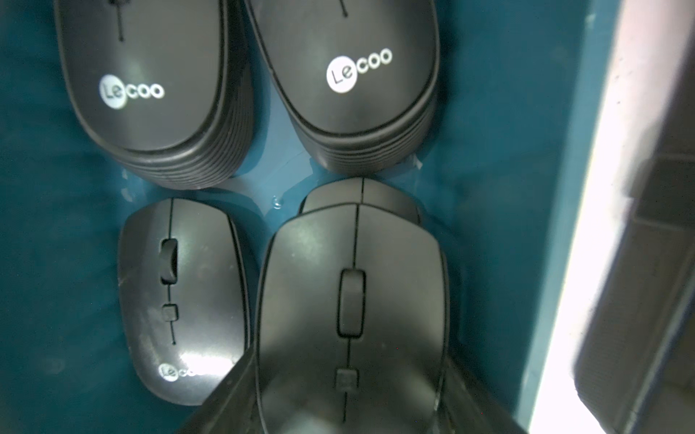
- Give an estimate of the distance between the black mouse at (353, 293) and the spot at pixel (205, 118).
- around 3 inches
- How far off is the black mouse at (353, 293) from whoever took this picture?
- around 3 inches
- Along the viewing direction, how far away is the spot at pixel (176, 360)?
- around 4 inches
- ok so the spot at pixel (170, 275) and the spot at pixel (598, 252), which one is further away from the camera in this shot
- the spot at pixel (598, 252)
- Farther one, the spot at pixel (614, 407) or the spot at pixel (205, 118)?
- the spot at pixel (614, 407)
